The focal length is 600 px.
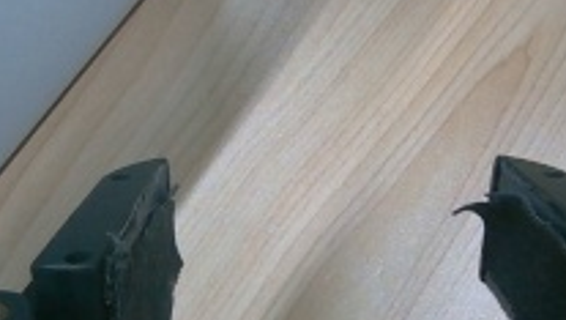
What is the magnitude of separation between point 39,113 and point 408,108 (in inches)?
3.99

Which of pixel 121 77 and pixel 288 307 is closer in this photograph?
pixel 288 307

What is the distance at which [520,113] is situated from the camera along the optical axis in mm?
174

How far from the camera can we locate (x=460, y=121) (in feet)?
0.565

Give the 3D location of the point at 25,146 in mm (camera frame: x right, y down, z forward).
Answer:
(-70, -4, 163)

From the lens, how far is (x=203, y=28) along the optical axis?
0.586 ft

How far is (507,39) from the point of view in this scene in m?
0.183

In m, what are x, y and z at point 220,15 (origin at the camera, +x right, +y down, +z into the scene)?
(-0.019, -0.043, 0.181)

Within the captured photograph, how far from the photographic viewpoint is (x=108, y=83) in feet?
0.561

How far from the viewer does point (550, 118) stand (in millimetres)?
174

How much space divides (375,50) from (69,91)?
3.50 inches

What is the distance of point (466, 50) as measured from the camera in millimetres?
181

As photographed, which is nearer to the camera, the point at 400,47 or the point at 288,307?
the point at 288,307

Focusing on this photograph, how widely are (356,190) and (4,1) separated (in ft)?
0.313

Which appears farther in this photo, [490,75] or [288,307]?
[490,75]

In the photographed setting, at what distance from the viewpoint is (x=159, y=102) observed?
0.557 feet

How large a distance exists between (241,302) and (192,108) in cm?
5.6

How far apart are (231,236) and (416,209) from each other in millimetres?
51

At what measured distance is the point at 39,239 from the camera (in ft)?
0.507

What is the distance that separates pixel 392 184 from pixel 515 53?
5.8 centimetres

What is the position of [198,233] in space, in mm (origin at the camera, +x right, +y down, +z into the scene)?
(-23, 20, 157)
